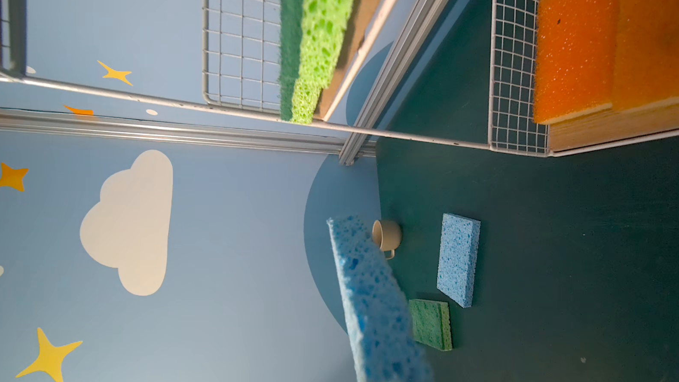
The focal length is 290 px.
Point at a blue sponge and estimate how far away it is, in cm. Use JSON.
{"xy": [461, 229], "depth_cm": 42.6}
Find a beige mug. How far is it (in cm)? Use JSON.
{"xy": [386, 233], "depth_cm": 63.5}
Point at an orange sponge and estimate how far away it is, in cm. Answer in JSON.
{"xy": [578, 9], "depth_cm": 24.2}
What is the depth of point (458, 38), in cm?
44.9
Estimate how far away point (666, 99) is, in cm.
19.1
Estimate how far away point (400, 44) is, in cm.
45.5
